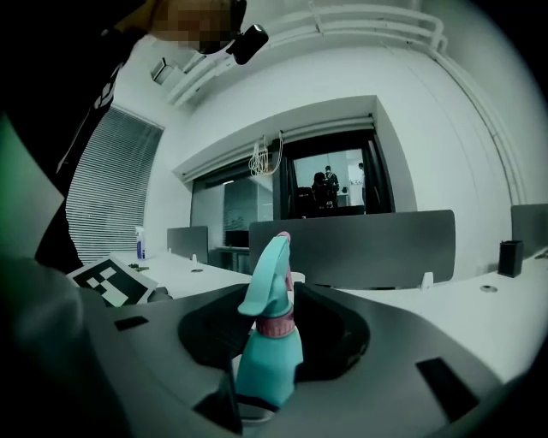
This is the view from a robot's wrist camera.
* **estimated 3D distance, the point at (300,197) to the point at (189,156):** 125.3cm.
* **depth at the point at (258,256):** 54.4cm.
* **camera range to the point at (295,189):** 112.0cm.
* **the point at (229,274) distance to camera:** 60.4cm.
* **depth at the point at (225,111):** 101.9cm.
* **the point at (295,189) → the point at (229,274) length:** 85.4cm.
